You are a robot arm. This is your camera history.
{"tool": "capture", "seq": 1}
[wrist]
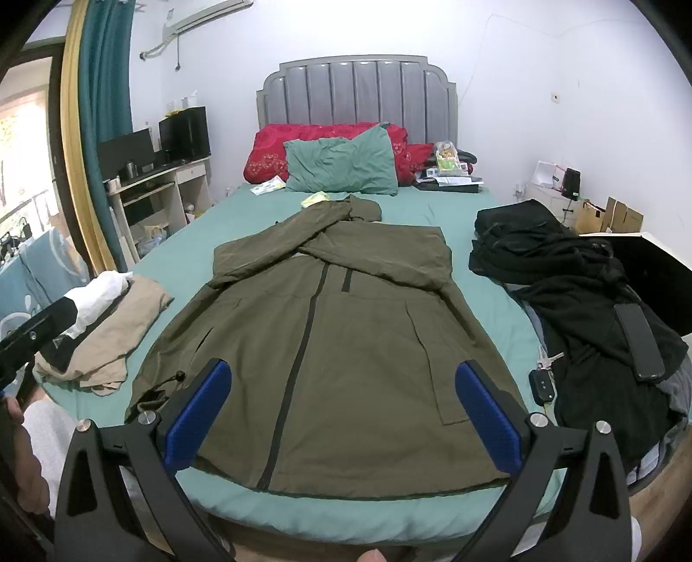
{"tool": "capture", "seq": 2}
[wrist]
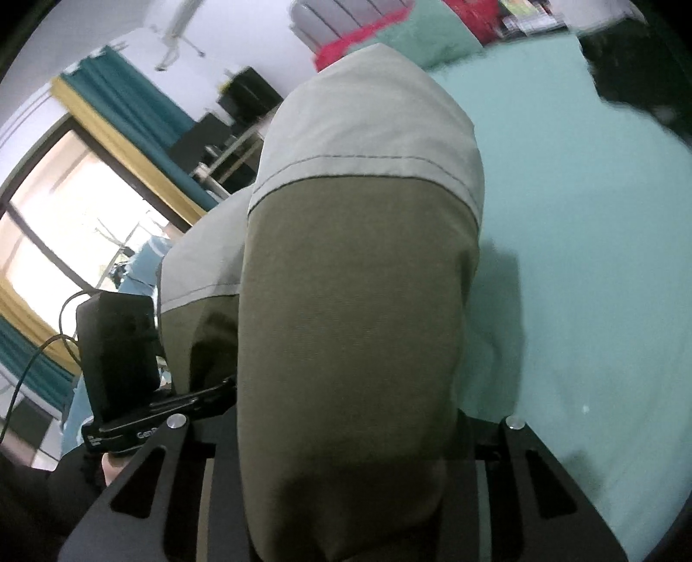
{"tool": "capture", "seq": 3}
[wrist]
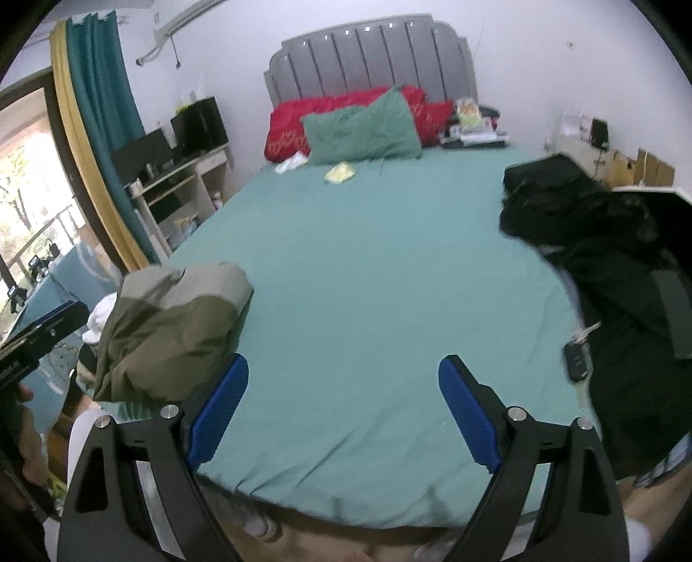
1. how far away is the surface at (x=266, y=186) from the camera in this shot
approximately 1.185 metres
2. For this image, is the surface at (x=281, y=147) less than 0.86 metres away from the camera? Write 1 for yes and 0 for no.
0
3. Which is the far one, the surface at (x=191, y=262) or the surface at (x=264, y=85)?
the surface at (x=264, y=85)
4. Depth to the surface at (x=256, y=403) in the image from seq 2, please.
approximately 0.063 metres
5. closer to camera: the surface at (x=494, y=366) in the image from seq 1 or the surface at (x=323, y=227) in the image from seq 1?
the surface at (x=494, y=366) in the image from seq 1
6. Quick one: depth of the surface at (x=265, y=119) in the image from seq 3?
approximately 1.651 metres
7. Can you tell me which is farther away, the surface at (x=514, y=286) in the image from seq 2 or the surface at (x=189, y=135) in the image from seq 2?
the surface at (x=189, y=135) in the image from seq 2
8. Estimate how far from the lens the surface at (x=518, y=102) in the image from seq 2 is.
approximately 0.286 metres
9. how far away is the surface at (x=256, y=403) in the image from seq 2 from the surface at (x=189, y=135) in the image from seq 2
approximately 2.087 metres
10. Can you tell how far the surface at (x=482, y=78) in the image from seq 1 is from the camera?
approximately 1.293 metres
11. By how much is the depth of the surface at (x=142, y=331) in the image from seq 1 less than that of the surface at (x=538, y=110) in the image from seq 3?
0.770 metres
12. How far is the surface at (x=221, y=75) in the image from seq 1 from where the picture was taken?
approximately 1.398 metres
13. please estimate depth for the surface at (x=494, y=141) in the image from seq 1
approximately 1.569 metres
